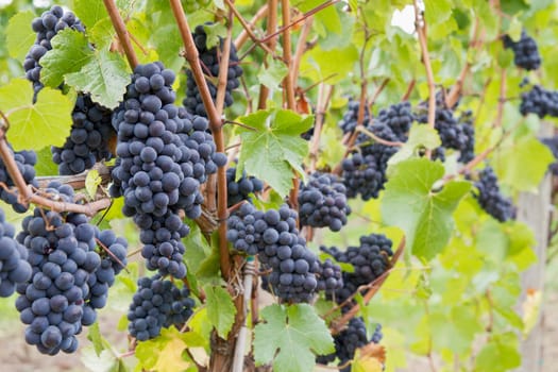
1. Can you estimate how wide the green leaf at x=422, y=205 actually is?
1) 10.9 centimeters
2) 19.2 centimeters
1
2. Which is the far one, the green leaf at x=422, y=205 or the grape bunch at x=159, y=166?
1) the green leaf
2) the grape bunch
1
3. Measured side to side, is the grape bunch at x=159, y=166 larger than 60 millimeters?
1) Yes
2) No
1
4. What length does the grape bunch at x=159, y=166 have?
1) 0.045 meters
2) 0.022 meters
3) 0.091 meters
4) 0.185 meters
4
